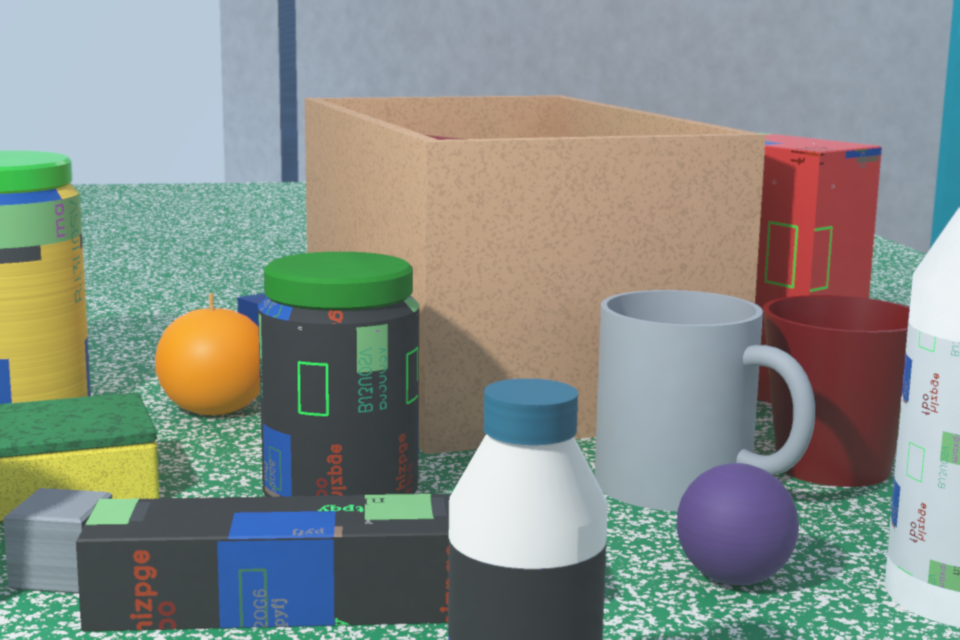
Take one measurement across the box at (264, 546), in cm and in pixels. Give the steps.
True size ≈ 5.4 cm
Opposite edges: (263, 497), (266, 626)
Size in pixels = √((266 - 263)² + (626 - 497)²) = 129 px
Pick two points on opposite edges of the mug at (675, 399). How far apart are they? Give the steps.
True size ≈ 10.7 cm
Opposite edges: (597, 397), (814, 405)
Size in pixels = √((814 - 597)² + (405 - 397)²) = 217 px
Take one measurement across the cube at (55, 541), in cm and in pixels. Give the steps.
True size ≈ 4.5 cm
Opposite edges: (52, 591), (59, 489)
Size in pixels = √((59 - 52)² + (591 - 489)²) = 102 px
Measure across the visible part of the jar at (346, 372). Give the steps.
True size ≈ 7.5 cm
Opposite edges: (260, 374), (418, 372)
Size in pixels = √((418 - 260)² + (374 - 372)²) = 158 px
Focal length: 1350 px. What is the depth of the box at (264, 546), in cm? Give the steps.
Depth = focal length × true size / size in pixels = 1350 × 5.4 / 129 = 56.5 cm
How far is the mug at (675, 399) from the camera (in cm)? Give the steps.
Depth = focal length × true size / size in pixels = 1350 × 10.7 / 217 = 66.6 cm
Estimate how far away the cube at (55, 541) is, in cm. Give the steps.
Depth = focal length × true size / size in pixels = 1350 × 4.5 / 102 = 59.6 cm
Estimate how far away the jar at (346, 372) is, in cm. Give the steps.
Depth = focal length × true size / size in pixels = 1350 × 7.5 / 158 = 64.1 cm
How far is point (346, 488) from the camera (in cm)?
63.2
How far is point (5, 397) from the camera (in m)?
0.746
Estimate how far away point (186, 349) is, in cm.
76.9
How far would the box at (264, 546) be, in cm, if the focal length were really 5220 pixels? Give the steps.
Depth = focal length × true size / size in pixels = 5220 × 5.4 / 129 = 218.5 cm
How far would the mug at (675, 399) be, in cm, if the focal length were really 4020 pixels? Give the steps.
Depth = focal length × true size / size in pixels = 4020 × 10.7 / 217 = 198.2 cm
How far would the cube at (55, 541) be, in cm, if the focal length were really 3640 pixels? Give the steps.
Depth = focal length × true size / size in pixels = 3640 × 4.5 / 102 = 160.6 cm
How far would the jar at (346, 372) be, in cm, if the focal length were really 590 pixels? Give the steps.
Depth = focal length × true size / size in pixels = 590 × 7.5 / 158 = 28.0 cm
